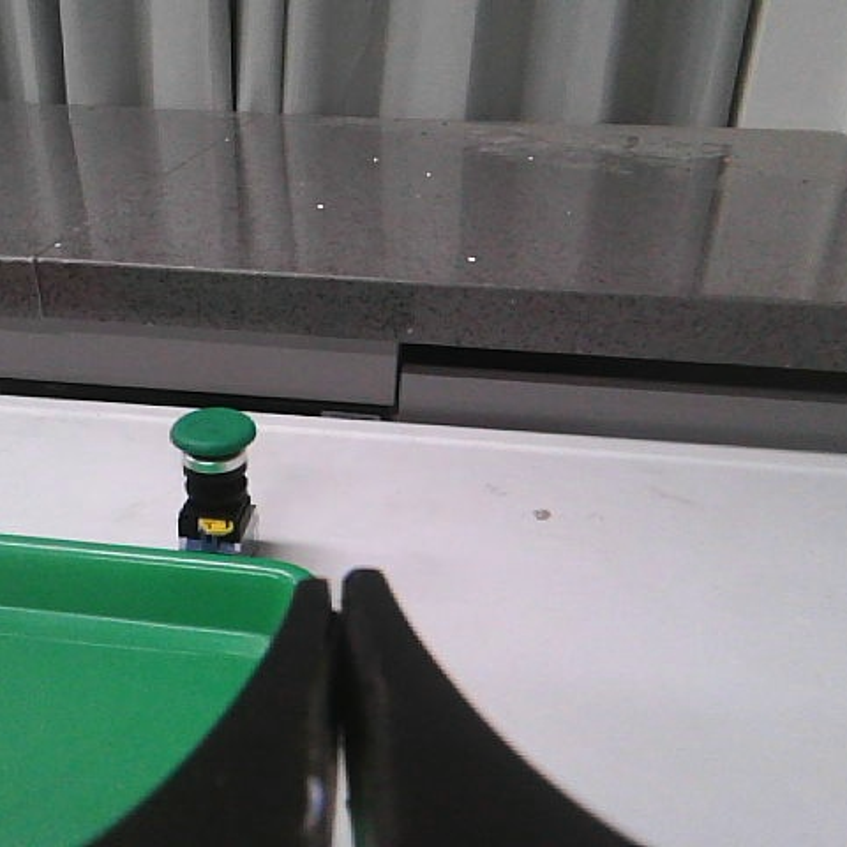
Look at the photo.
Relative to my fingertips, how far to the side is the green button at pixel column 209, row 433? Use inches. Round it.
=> left 2 in
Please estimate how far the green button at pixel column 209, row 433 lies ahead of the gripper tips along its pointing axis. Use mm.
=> around 258 mm
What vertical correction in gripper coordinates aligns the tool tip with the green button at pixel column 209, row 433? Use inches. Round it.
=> down 3 in
